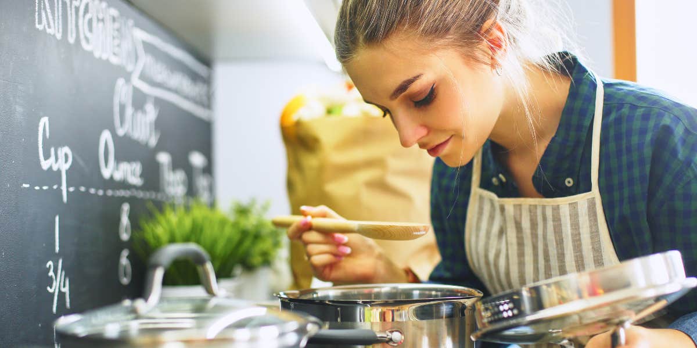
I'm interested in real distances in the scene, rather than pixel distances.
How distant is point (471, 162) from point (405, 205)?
0.33 meters

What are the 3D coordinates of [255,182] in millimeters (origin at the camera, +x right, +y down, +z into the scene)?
(-310, 29, 2070)

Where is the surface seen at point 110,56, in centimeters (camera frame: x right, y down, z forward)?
(-48, -24, 126)

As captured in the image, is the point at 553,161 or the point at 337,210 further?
the point at 337,210

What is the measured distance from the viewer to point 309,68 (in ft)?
6.92

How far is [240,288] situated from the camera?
5.00 ft

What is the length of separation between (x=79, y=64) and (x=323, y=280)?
0.58m

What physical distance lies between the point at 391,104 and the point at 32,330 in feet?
2.01

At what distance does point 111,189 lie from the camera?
123 cm

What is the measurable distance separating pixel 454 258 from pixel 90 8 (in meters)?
0.80

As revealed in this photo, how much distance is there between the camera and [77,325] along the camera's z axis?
0.48 meters

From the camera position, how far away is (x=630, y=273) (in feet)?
1.59

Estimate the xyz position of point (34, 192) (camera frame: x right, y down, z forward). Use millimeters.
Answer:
(-467, 28, 925)

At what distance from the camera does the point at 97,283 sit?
1153 mm

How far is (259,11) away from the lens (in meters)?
1.43

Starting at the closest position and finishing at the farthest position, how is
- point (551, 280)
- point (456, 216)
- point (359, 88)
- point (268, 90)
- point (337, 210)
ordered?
point (551, 280) → point (359, 88) → point (456, 216) → point (337, 210) → point (268, 90)

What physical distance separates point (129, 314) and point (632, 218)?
598mm

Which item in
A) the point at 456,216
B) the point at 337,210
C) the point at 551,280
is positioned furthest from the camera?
the point at 337,210

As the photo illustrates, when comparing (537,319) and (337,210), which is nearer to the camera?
(537,319)

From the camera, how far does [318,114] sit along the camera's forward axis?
139 centimetres

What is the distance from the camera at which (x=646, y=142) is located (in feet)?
2.51

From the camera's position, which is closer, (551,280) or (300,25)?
(551,280)

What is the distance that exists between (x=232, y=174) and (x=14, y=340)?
3.95 ft
